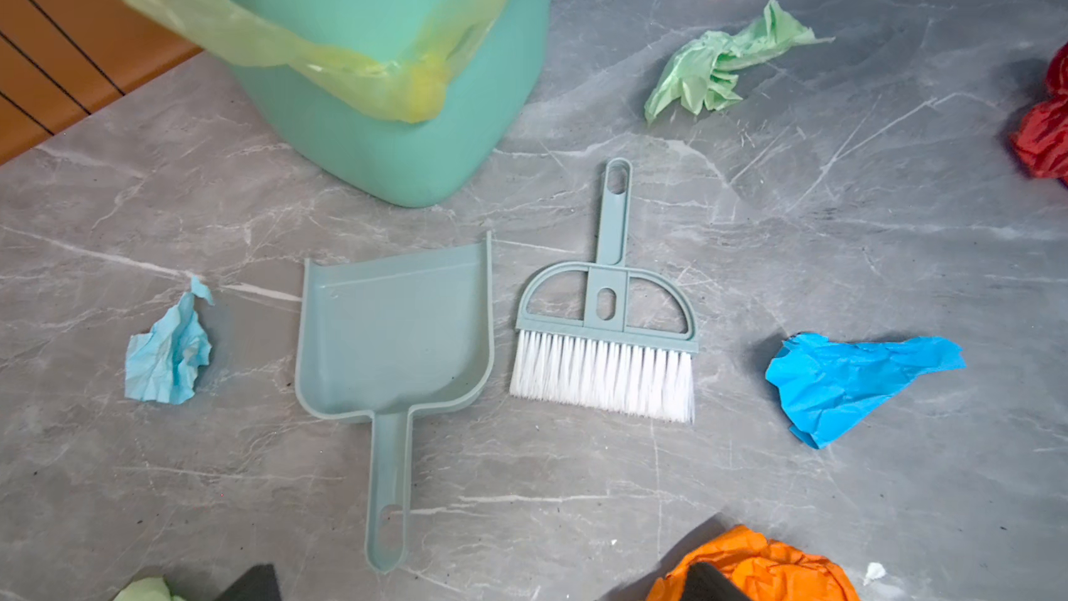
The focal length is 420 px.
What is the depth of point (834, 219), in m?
0.273
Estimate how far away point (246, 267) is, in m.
0.310
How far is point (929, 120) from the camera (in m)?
0.287
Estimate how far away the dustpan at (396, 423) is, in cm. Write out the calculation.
Physical size: about 18.1 cm
Edges: (391, 257), (401, 560)
Size in the image = sqrt((401 - 391)^2 + (560 - 257)^2) = 303 px
Distance from the camera = focal length * physical size / size in the image = 420 * 18.1 / 303 = 25.1 cm
